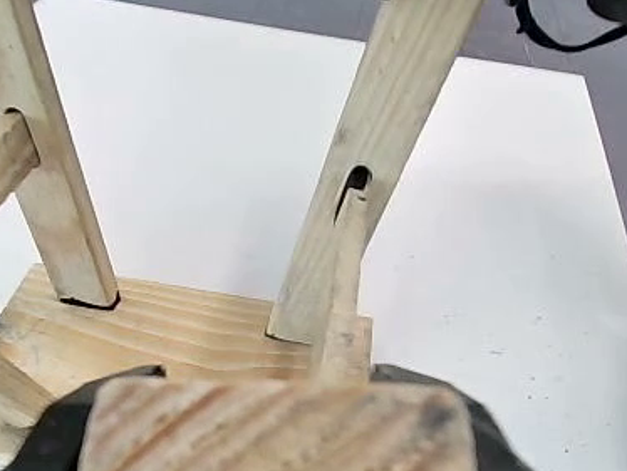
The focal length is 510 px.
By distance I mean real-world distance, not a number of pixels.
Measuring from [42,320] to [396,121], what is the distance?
231 mm

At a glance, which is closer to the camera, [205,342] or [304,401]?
[304,401]

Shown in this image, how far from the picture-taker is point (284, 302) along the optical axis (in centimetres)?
29.8

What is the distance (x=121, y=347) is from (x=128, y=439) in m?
0.253

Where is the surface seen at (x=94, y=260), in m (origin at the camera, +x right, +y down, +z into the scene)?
(-0.126, 0.014, 0.283)

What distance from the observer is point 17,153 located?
0.224 m

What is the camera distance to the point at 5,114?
0.224 metres

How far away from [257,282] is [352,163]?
155 mm

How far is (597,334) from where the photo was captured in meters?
0.380

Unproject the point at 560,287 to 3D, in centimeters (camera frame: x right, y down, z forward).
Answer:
(18.7, 4.2, 41.1)

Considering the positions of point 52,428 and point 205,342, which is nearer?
point 52,428

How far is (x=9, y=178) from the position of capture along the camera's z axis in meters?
0.218

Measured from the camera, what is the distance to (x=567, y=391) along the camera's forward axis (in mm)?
339

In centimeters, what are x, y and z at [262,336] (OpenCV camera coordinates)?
(-3.2, 6.3, 31.4)

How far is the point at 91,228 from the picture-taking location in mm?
275

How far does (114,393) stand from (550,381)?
34.2 centimetres

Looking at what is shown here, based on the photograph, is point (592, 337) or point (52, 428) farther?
point (592, 337)

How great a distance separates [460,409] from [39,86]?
22.1 centimetres

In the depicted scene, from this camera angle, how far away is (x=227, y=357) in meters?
0.298

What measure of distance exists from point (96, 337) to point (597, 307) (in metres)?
0.359

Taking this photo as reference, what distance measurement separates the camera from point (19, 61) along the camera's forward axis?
8.27 inches
